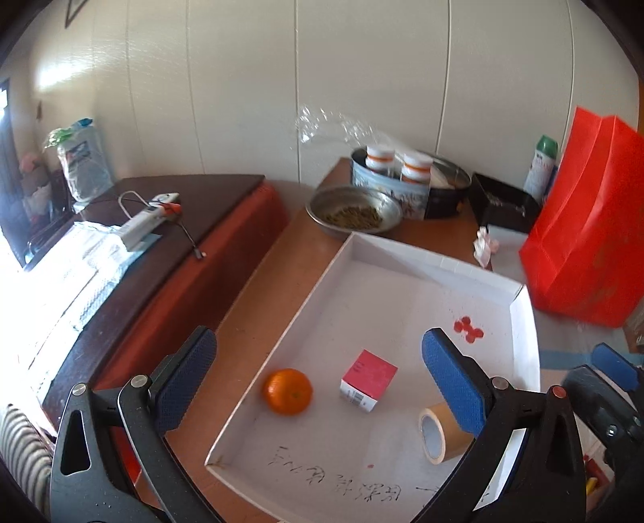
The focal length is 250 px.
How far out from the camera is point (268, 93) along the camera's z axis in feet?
1.890

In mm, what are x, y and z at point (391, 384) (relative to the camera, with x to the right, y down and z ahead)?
(67, 112, 204)

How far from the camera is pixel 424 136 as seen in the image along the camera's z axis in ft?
1.778

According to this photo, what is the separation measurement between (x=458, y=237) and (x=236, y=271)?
1.614ft

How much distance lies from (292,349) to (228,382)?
7.0 cm

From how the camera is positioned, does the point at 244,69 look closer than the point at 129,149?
Yes

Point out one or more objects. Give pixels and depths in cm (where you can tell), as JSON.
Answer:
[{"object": "black box", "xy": [504, 204]}, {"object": "dark cabinet", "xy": [161, 250], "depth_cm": 46.7}, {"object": "red bag", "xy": [583, 240]}, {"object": "shallow white box", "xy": [402, 258], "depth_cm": 30.3}, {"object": "tan tape roll", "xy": [441, 433], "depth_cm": 12.8}, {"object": "pink-topped small carton", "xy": [368, 379], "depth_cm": 16.3}]

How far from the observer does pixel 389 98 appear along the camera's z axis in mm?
506

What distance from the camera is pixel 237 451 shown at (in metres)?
0.154

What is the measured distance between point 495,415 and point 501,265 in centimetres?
37.2

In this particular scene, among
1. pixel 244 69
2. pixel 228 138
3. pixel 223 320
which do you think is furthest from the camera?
pixel 228 138

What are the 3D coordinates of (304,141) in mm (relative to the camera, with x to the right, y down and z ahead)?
(-36, -304, 564)

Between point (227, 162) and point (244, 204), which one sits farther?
point (227, 162)

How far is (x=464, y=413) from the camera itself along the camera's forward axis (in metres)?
0.063

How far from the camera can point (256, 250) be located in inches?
26.39

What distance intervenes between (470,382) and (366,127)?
56.1cm

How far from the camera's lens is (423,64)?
16.35 inches

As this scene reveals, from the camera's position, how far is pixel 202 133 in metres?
0.712
